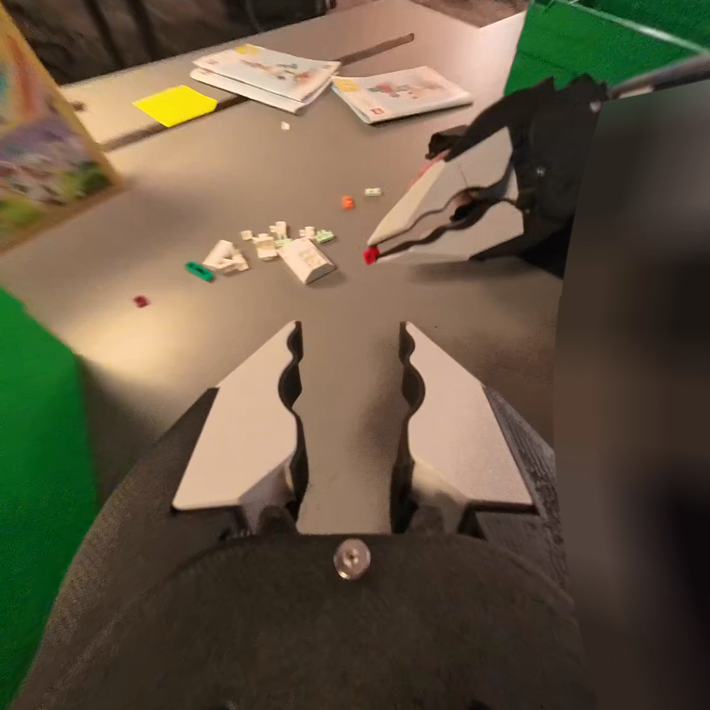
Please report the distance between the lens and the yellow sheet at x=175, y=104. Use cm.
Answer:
39.5
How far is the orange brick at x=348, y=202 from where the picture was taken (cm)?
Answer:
31.6
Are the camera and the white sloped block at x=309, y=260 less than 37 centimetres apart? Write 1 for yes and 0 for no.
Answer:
1
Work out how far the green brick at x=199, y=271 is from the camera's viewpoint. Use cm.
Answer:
26.4
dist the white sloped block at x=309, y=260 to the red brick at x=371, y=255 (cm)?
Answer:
8.4
